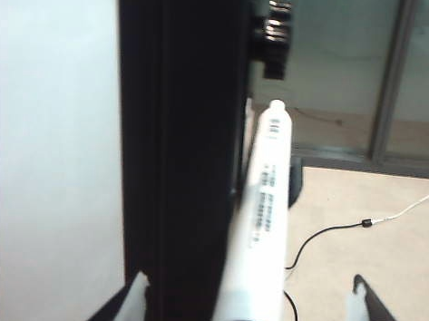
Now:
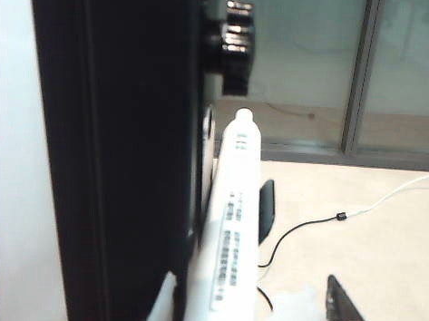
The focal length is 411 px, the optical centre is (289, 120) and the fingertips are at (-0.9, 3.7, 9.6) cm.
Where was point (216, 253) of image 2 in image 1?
[253, 208]
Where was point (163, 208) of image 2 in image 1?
[211, 167]
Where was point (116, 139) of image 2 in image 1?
[177, 108]
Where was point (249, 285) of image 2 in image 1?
[280, 235]
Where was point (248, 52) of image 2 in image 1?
[286, 42]
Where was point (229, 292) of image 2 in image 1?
[264, 236]
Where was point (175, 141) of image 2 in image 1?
[223, 112]
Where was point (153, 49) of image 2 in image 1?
[209, 36]
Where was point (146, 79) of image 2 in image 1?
[203, 60]
